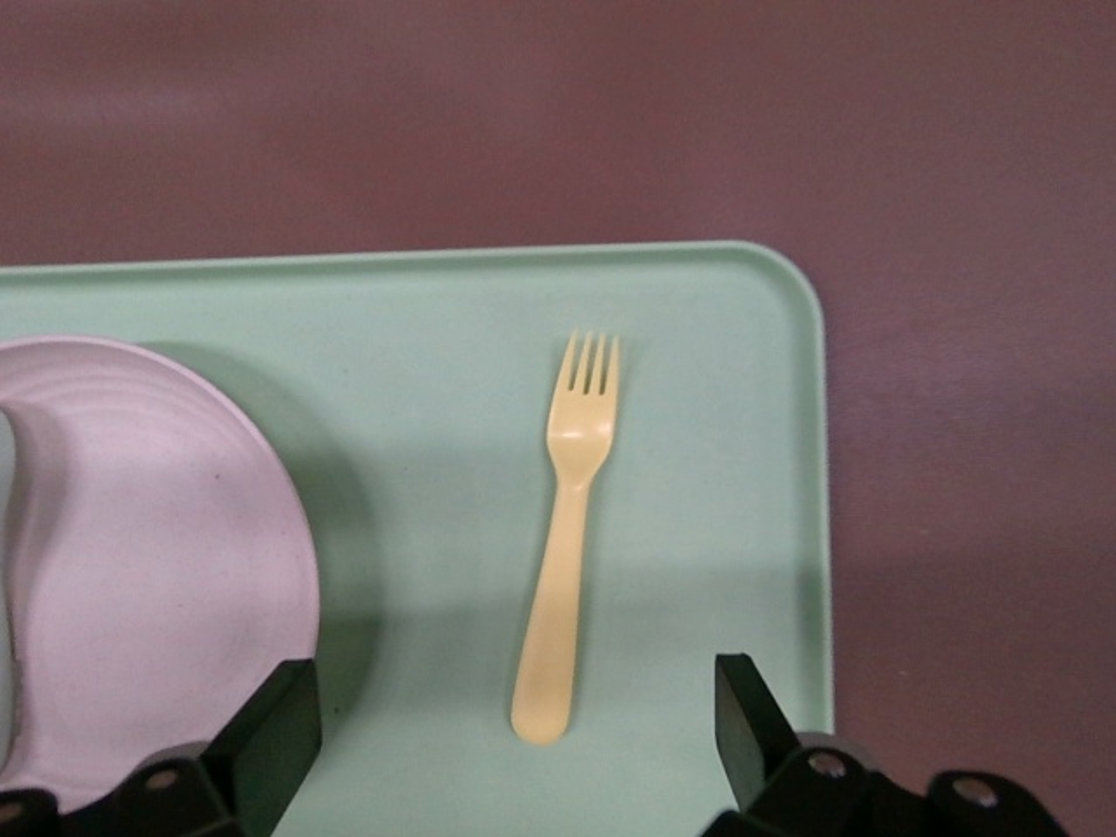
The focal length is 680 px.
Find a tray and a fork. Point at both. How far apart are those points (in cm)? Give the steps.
Tray: pixel (393, 374), depth ≈ 26.3 cm
Fork: pixel (583, 408), depth ≈ 25.8 cm
Gap across the image ≈ 7.5 cm
Depth gap = 26.3 − 25.8 = 0.5 cm
Distance = √(gap across the image² + depth gap²) = √(7.5² + 0.5²) = 7.5 cm
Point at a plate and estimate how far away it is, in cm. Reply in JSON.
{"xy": [161, 567], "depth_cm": 26.0}
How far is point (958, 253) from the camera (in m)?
0.257
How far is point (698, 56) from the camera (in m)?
0.265
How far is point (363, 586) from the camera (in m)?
0.261
